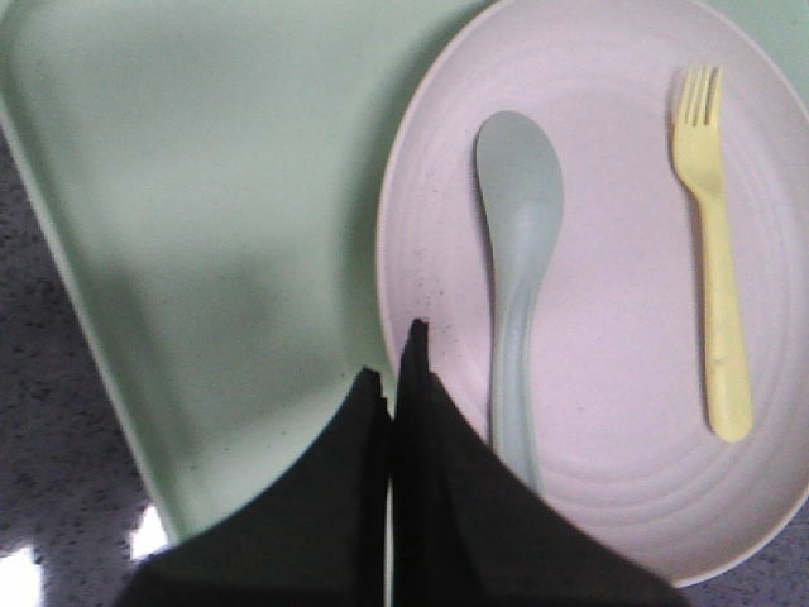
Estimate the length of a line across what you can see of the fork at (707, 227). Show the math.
Actual size ≈ 16.4 cm
Endpoints: (693, 68), (726, 442)
Size in the image = √((726 − 693)² + (442 − 68)²) = 375 px
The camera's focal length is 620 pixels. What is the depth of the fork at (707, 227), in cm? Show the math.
Depth = focal length × actual size / size in the image = 620 × 16.4 / 375 = 27.1 cm
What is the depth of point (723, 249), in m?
0.275
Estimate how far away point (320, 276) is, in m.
0.214
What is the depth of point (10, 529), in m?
0.177
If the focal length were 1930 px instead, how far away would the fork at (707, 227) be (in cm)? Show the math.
Depth = focal length × actual size / size in the image = 1930 × 16.4 / 375 = 84.4 cm
